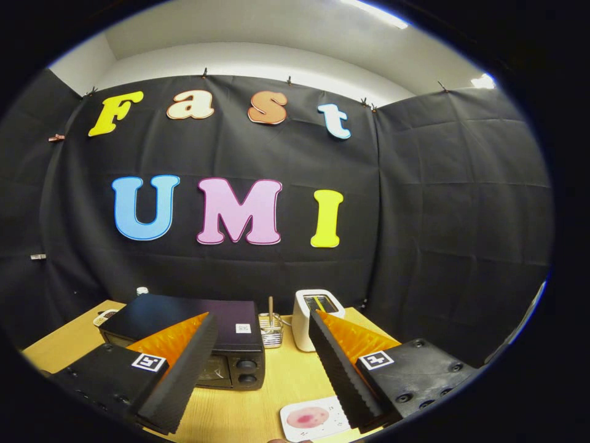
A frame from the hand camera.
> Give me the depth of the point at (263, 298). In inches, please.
Its depth is about 32.9 inches.
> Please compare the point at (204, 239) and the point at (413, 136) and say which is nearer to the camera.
The point at (204, 239), by the look of it.
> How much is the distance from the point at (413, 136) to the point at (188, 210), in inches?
Roughly 48.6 inches.
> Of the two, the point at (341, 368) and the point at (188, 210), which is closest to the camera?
The nearer one is the point at (341, 368).
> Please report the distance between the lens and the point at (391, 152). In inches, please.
Its depth is about 40.5 inches.
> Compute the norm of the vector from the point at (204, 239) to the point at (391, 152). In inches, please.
Around 44.4 inches, point to point.
